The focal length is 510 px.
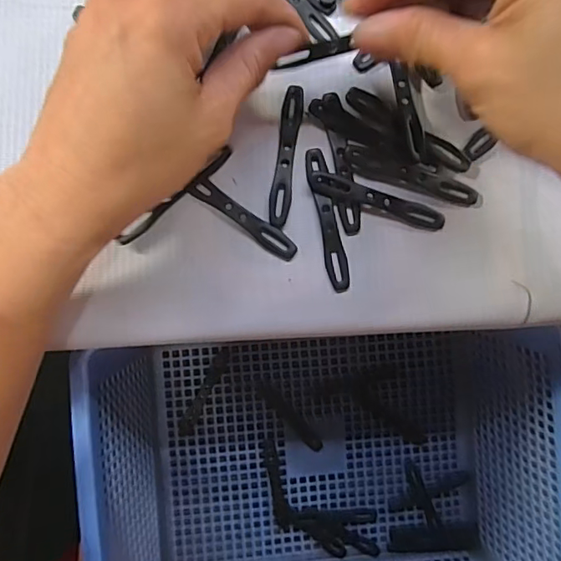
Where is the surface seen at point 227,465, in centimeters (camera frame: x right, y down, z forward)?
(-4.2, 14.3, 41.0)

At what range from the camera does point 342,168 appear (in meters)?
0.245

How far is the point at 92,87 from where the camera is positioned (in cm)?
15.8

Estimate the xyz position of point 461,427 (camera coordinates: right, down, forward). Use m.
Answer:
(0.145, 0.117, 0.425)

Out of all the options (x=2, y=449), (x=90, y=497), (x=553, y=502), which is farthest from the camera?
(x=553, y=502)

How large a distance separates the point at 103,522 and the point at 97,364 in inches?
3.67

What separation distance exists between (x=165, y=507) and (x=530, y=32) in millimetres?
392

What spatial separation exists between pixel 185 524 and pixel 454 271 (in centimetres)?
29.6

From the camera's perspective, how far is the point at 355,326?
0.249 metres

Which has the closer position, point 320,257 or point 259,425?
point 320,257

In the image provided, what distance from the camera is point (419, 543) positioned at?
0.430 metres

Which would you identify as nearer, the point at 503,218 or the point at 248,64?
the point at 248,64

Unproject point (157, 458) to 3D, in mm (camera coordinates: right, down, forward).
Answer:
(-95, 135, 400)

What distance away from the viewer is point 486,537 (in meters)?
0.420

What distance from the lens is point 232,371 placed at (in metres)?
0.401

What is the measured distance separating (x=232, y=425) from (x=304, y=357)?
78 millimetres

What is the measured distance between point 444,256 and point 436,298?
0.070 feet

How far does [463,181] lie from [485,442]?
0.792ft

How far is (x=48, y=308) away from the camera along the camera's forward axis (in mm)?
186

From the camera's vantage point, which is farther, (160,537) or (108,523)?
(160,537)

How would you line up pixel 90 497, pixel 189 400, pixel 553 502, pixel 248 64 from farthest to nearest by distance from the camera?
pixel 189 400 > pixel 553 502 > pixel 90 497 > pixel 248 64

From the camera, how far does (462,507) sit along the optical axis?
16.92 inches

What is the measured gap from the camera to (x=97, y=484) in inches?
12.18
